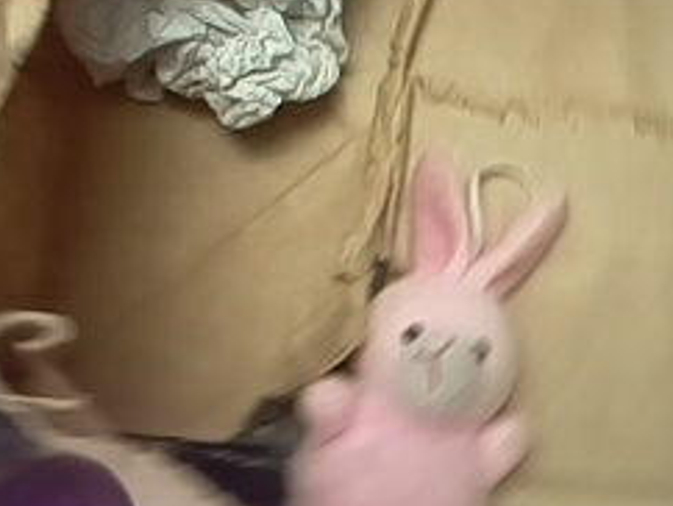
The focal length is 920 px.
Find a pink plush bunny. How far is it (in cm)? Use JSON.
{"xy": [404, 446], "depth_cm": 19.7}
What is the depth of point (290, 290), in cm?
22.4
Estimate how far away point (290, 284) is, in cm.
22.4
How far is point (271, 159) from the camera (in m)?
0.230
